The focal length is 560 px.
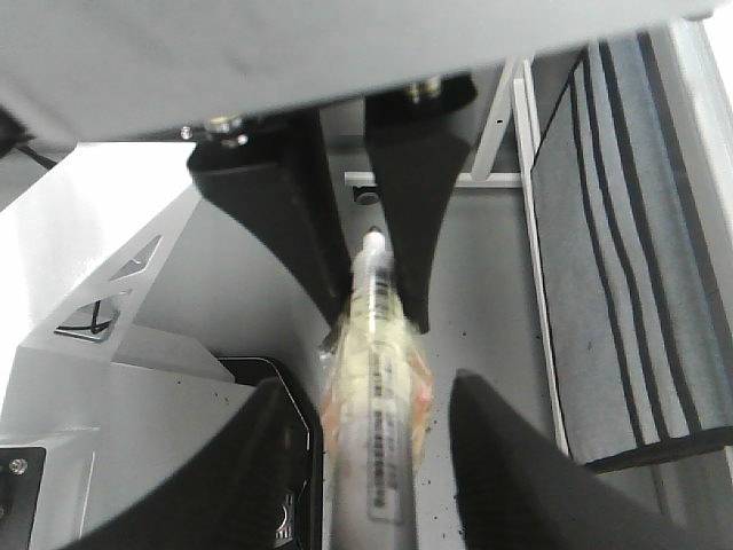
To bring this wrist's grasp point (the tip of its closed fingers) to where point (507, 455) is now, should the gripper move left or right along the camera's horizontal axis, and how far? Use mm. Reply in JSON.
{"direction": "right", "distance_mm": 19}

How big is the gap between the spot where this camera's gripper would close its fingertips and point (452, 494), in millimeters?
947

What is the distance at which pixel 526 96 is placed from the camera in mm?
831

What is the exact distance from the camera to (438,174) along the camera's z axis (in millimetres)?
115

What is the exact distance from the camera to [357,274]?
146 millimetres

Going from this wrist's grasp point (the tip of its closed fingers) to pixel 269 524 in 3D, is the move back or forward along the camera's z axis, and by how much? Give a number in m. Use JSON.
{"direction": "back", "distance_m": 0.023}

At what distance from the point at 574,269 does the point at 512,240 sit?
61.1cm

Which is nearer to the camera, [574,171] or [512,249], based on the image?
[574,171]

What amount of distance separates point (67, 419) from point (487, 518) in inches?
19.02

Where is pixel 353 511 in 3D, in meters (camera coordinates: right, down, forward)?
(-0.003, 0.038, 0.087)

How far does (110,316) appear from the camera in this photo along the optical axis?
1.637 ft

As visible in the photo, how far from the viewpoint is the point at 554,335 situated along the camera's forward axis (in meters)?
0.65

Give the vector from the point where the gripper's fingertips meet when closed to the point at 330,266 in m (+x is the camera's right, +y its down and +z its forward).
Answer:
(-0.011, -0.031, 0.020)

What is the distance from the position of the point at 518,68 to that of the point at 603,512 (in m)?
0.89

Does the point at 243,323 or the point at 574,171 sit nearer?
the point at 574,171

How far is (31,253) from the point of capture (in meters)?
0.44

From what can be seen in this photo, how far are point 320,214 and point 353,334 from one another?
30 millimetres

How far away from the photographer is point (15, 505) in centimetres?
31.4

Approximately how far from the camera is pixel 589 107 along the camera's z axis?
21.57 inches

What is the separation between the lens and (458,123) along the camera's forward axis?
0.11m

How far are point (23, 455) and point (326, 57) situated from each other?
1.157 ft

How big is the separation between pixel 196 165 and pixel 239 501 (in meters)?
0.07

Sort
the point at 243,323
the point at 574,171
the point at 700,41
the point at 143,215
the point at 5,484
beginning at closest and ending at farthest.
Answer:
1. the point at 5,484
2. the point at 700,41
3. the point at 143,215
4. the point at 574,171
5. the point at 243,323

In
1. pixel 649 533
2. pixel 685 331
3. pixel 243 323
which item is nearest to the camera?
pixel 649 533

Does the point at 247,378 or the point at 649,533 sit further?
the point at 247,378

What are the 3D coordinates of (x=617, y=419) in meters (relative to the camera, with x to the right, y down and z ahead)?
(0.210, 0.134, 0.481)

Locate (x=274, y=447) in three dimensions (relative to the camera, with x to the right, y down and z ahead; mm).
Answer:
(-17, 31, 96)
